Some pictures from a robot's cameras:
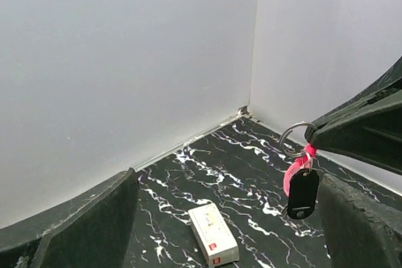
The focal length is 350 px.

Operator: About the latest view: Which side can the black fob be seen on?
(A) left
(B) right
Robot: (B) right
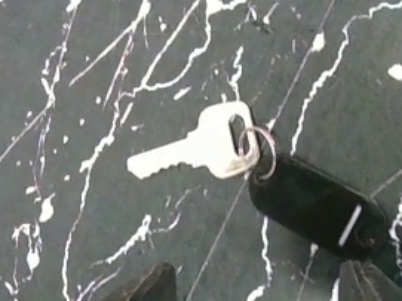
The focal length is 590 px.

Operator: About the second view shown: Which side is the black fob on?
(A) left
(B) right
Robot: (B) right
